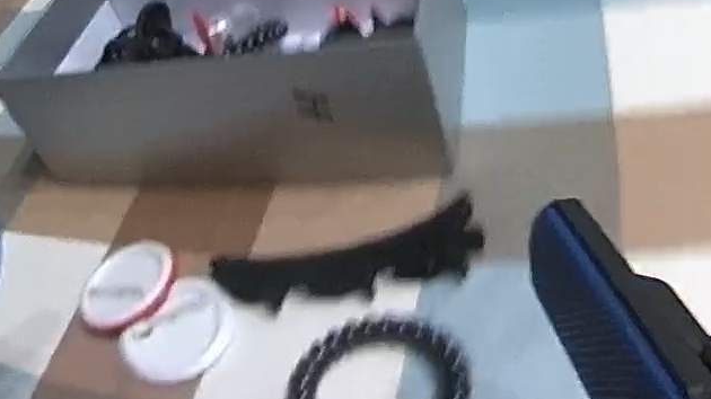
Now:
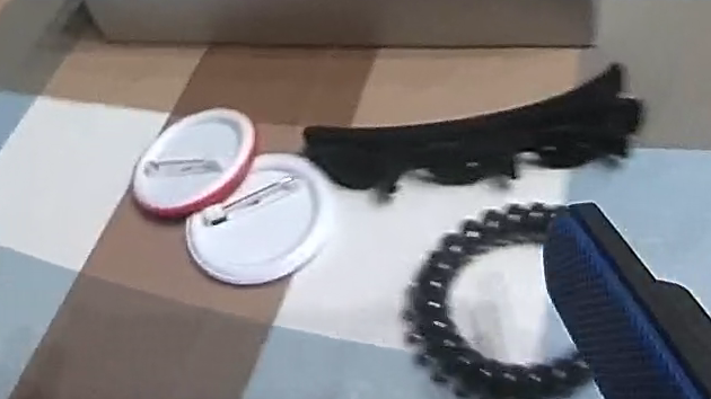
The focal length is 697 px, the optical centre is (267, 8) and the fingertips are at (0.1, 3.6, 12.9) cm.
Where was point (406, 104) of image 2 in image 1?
[295, 233]
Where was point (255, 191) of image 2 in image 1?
[173, 309]
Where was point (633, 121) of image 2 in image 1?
[478, 240]
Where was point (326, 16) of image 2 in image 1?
[231, 160]
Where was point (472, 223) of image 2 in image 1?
[334, 334]
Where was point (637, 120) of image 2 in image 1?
[480, 239]
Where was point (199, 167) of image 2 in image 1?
[129, 291]
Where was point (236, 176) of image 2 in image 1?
[158, 298]
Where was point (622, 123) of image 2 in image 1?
[468, 242]
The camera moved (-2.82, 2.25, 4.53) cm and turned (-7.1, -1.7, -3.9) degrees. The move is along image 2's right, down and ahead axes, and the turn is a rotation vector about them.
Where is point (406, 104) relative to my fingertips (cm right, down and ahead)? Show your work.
In image 1: (295, 233)
Lens distortion: small
Corrected for the turn = (295, 233) rotated by (7.1, 1.7, 3.9) degrees = (303, 143)
Shift in x = 303 - 406 = -103 px
Pixels from centre = 303 - 267 = 36 px
Depth = (focal length · move right - pixels from centre · move ahead) / shift = (697 · (-2.82) - 36 · 4.53) / (-103) = (-1965.54 - 163.08) / (-103) = -2128.62 / (-103) = 20.7 cm
Right of the camera = (x - centre x) · depth / focal length = (406 - 267) · 20.7 / 697 = 4.1 cm
Down from the camera = (y - centre y) · depth / focal length = (104 - 8) · 20.7 / 697 = 2.9 cm
Offset = (right, down, depth) - fingertips = (4.1, 2.9, 20.7) - (0.1, 3.6, 12.9) = (4.0, -0.7, 7.8) cm
Between the fingers? no
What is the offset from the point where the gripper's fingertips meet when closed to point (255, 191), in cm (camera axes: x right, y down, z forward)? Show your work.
In image 1: (173, 309)
Lens distortion: too large to triangulate
Estimated depth ≈ 18.8 cm
Right of the camera = (x - centre x) · depth / focal length = (255 - 267) · 18.8 / 697 = -0.3 cm
Down from the camera = (y - centre y) · depth / focal length = (191 - 8) · 18.8 / 697 = 4.9 cm
Offset = (right, down, depth) - fingertips = (-0.3, 4.9, 18.8) - (0.1, 3.6, 12.9) = (-0.4, 1.3, 5.9) cm
Between the fingers? no
